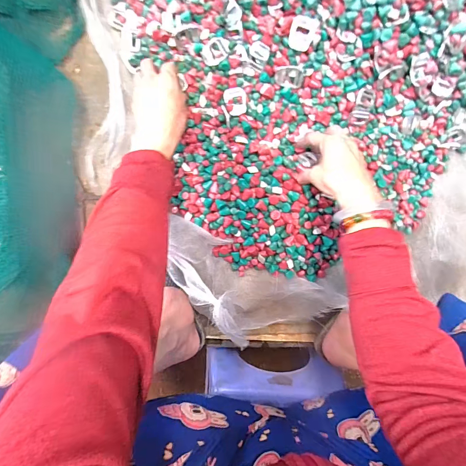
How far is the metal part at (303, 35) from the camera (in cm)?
42.3
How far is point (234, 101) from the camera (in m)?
0.470
